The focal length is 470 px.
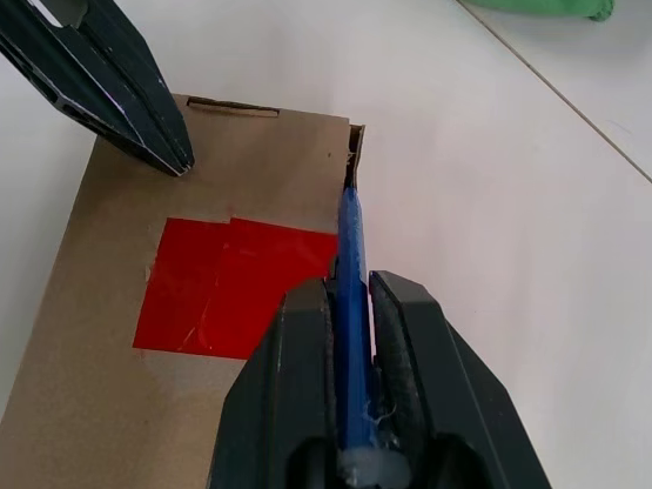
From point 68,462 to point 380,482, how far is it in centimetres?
9.3

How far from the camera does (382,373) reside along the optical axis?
0.238 feet

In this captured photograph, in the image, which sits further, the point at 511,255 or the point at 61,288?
the point at 511,255

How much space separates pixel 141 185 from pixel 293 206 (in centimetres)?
4.9

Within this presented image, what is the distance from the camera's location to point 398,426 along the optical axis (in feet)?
0.209

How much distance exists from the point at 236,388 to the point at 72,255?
0.321 feet

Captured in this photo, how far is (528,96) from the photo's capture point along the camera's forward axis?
27.6cm

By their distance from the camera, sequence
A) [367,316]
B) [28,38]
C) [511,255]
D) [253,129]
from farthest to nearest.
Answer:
[511,255] → [253,129] → [28,38] → [367,316]

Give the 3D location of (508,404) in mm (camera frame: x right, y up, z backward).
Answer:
(25, -22, -62)

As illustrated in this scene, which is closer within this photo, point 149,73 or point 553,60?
point 149,73

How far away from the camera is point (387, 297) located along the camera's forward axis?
0.081 m

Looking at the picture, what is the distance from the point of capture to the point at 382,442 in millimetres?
63

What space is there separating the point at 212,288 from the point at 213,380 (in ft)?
0.088

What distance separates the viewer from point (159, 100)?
140 mm

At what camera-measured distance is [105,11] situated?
0.440ft

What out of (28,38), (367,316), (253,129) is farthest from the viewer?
(253,129)

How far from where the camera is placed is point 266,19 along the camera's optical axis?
27.3 centimetres

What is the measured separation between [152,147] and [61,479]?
0.091 meters

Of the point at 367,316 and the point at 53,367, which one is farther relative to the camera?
the point at 53,367

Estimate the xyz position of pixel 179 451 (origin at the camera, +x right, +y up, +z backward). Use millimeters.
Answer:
(-38, -54, -119)

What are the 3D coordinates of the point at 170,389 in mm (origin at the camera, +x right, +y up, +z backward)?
(-42, -40, -125)

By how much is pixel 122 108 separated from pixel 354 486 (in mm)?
117

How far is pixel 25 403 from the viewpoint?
0.390 ft
